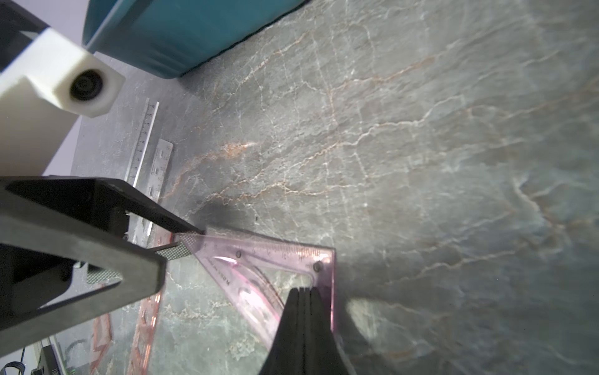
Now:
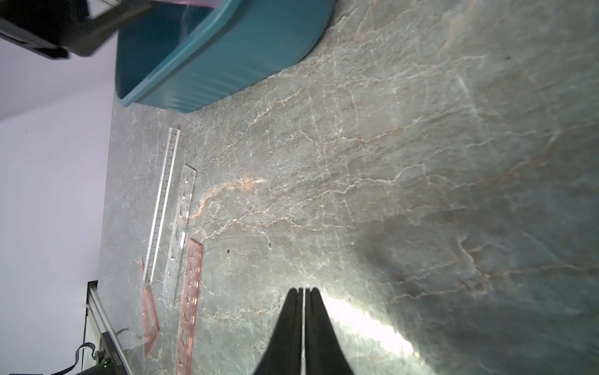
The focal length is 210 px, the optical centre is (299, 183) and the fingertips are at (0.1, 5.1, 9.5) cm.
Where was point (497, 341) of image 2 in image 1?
[581, 317]
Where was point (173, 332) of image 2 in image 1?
[128, 340]
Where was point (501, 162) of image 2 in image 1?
[574, 77]
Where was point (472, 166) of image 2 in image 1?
[531, 88]
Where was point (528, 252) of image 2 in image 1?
out of view
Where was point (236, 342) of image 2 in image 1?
[205, 346]
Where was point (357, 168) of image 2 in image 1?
[373, 112]
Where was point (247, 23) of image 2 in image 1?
out of view
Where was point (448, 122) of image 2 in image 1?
[495, 40]
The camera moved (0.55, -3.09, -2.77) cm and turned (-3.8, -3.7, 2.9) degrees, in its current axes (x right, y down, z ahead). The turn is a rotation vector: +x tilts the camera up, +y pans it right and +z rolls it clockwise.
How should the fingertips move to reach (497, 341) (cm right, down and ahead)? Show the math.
In image 1: (581, 317)
Lens distortion: small
Without the rotation = (581, 317) rotated by (3.8, 3.7, -2.9) degrees = (617, 294)
Parallax in x = 617 − 497 = 120 px
Pixels from centre = 617 − 299 = 318 px
Depth = (focal length × move right − pixels from centre × move ahead) / parallax = (210 × 0.55 − 318 × (-2.77)) / 120 = (115.5 − (-880.86)) / 120 = 996.36 / 120 = 8.3 cm
Right of the camera ≈ 7.8 cm
Down from the camera ≈ 5.8 cm
Offset = (right, down, depth) − fingertips = (7.8, 5.8, 8.3) − (0.1, 5.1, 9.5) = (7.7, 0.7, -1.2) cm
Between the fingers? no
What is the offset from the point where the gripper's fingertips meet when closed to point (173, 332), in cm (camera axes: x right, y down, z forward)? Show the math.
In image 1: (128, 340)
Lens distortion: small, but non-square pixels can throw off triangulation
Estimated depth ≈ 24.9 cm
Right of the camera ≈ -15.0 cm
Down from the camera ≈ 16.5 cm
Offset = (right, down, depth) − fingertips = (-15.0, 16.5, 24.9) − (0.1, 5.1, 9.5) = (-15.1, 11.4, 15.4) cm
Between the fingers? no
